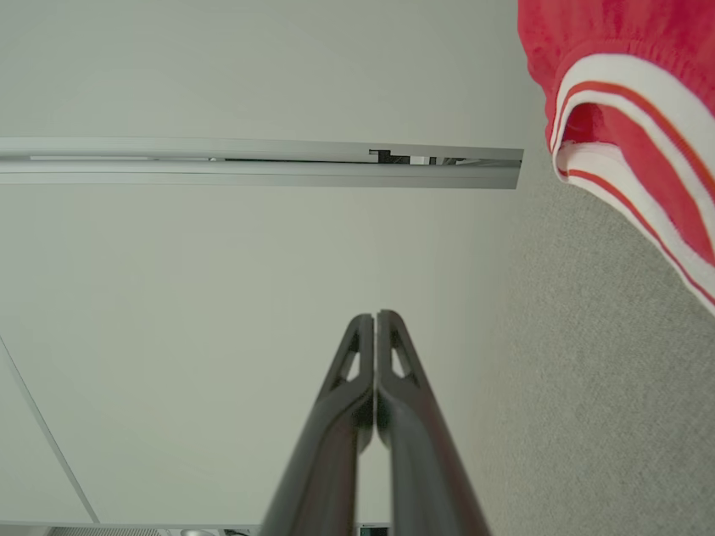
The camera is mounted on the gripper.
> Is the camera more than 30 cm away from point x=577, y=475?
No
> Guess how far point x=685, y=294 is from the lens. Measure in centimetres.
It's roughly 16.2 cm from the lens.
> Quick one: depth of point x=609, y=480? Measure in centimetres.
It's 20.0 cm away.
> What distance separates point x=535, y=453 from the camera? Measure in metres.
Estimated at 0.290 m.
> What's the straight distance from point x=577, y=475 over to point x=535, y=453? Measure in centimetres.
About 6.2 cm.
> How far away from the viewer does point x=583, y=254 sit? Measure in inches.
9.5 in.
